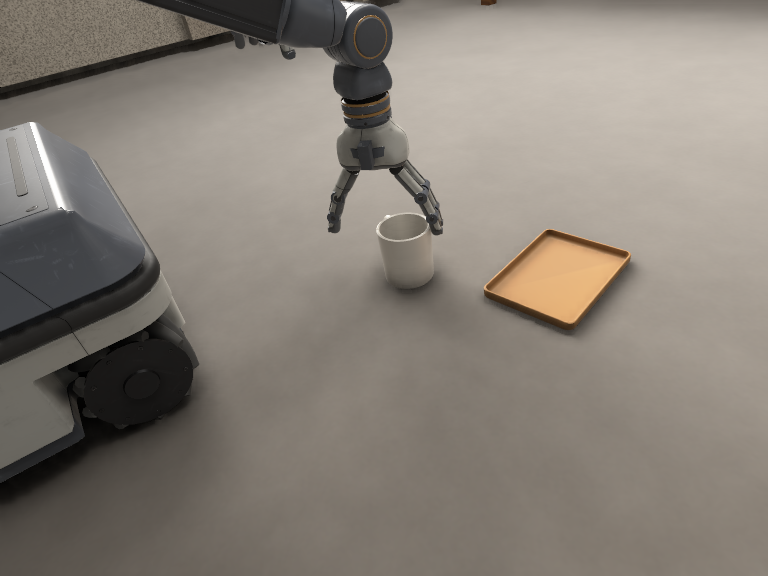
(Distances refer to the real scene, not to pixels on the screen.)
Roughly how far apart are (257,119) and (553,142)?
82.5 cm

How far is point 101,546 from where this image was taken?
18.77 inches

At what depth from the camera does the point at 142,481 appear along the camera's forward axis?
52.8 cm

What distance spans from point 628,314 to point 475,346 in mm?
196

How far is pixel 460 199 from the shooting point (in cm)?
90.8

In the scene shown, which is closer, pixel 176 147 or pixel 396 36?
pixel 176 147

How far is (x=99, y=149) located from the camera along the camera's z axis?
1.401 meters

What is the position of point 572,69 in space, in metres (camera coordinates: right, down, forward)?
(0.525, -0.609, 1.398)

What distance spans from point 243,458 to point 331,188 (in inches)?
24.21

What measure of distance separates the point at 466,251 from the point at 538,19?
5.146 feet

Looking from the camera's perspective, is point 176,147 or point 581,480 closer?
point 581,480

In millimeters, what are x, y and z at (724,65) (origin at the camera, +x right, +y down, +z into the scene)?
(857, -560, 1264)

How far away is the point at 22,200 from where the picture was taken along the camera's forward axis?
0.495 m

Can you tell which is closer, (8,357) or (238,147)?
(8,357)

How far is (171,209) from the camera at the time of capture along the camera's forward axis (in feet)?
3.399

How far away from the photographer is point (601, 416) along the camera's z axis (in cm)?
51.5

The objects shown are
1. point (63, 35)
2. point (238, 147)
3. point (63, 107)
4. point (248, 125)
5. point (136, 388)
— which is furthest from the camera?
point (63, 35)

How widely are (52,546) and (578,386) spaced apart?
554 mm

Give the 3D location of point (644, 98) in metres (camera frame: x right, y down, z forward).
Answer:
(0.604, -0.440, 1.164)

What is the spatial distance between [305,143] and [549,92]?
0.633 meters

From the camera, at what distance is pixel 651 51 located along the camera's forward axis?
1.430 metres

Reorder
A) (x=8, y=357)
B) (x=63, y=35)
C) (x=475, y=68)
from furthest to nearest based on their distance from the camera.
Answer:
(x=63, y=35) > (x=475, y=68) > (x=8, y=357)

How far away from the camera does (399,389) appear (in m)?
0.579
